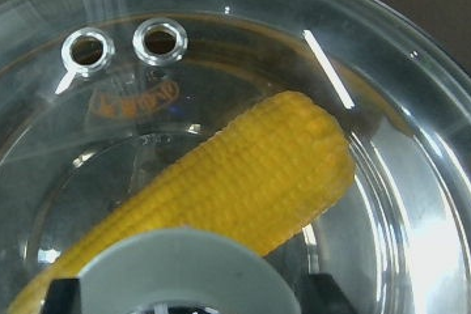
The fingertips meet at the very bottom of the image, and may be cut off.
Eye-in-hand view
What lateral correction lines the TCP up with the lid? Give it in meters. 0.045 meters left.
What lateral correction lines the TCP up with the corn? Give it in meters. 0.029 meters right.
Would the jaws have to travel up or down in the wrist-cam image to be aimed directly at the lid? Up.
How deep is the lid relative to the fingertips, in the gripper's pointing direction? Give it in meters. 0.069 meters.
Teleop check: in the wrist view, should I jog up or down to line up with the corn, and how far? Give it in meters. 0.013 meters up.
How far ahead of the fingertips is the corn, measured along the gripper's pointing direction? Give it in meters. 0.074 meters.
